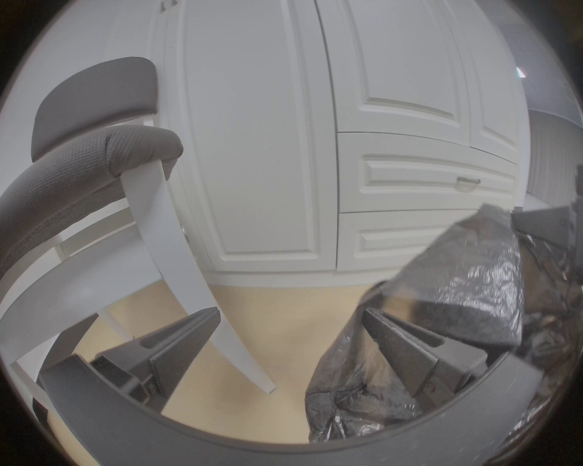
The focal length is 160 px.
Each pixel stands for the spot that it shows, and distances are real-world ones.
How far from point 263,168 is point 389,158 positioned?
28.6 cm

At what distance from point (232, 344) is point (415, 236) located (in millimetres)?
492

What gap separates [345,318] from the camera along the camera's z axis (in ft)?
1.291

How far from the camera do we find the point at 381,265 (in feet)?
1.410

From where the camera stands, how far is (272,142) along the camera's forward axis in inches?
12.08

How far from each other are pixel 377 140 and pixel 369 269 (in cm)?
35.9

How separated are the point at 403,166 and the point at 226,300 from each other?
641 millimetres

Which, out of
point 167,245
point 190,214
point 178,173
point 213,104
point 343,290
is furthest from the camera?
point 343,290

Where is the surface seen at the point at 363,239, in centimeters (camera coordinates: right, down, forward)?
(19.1, 1.7, 39.7)

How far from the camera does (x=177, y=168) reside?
34.2cm

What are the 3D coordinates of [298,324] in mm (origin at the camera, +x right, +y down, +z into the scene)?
(21, 250, 395)

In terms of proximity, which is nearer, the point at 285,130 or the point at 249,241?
the point at 285,130

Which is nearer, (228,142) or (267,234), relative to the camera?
(228,142)

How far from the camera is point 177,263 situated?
8.9cm

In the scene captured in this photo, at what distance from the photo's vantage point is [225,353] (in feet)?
0.447

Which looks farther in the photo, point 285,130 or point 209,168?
point 209,168

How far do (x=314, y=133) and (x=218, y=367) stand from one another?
0.582 m

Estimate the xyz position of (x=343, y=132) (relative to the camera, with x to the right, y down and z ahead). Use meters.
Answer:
(0.110, -0.212, 0.285)

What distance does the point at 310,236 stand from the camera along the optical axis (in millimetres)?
407

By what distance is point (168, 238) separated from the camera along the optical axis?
0.082 metres

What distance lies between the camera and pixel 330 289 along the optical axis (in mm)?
490

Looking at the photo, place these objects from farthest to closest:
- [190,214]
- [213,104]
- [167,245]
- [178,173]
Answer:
[190,214] > [178,173] > [213,104] > [167,245]

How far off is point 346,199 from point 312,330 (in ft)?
1.130
